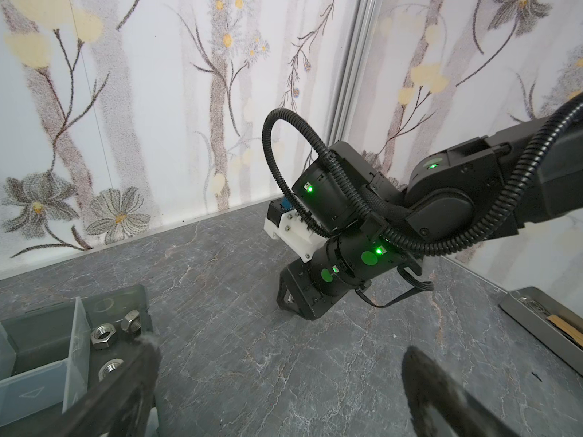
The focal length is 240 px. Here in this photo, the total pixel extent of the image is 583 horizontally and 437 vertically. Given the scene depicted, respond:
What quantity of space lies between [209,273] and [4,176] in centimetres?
29.7

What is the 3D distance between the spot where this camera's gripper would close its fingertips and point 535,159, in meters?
0.162

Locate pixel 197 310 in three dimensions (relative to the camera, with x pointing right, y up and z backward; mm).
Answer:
(-130, -118, -330)

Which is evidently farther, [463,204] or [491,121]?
[491,121]

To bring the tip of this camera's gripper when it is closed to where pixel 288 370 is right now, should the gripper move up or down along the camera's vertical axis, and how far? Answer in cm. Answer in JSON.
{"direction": "down", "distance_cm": 11.9}

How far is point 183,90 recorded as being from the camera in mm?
418

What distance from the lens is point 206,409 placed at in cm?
24.3

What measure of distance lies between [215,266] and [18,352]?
23.4 cm

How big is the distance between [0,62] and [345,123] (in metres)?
0.683

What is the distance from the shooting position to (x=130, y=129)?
0.384m

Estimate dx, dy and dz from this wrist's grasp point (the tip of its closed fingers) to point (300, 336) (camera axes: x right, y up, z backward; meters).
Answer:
(0.017, -0.098, -0.234)

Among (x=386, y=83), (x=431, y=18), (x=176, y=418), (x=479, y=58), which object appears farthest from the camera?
(x=386, y=83)

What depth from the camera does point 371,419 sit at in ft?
0.873

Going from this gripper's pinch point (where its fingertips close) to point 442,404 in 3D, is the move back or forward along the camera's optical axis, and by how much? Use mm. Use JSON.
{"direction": "back", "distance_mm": 26}

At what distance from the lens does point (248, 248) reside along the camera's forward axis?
1.488ft

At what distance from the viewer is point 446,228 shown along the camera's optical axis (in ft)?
0.572

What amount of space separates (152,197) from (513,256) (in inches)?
29.42

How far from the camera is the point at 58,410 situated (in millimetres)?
216

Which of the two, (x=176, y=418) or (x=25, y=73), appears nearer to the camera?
(x=176, y=418)

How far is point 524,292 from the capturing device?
1.524ft

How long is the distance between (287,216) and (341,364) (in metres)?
0.185

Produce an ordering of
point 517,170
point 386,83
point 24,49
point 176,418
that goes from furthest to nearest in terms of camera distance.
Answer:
point 386,83
point 24,49
point 176,418
point 517,170

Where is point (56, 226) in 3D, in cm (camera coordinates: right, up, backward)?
(-37.1, -1.2, -36.2)

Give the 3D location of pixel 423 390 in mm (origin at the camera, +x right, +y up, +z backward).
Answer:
(40, -50, -78)

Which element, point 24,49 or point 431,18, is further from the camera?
point 431,18

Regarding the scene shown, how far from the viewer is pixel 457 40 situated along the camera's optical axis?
1.690 feet

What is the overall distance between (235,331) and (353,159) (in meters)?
0.247
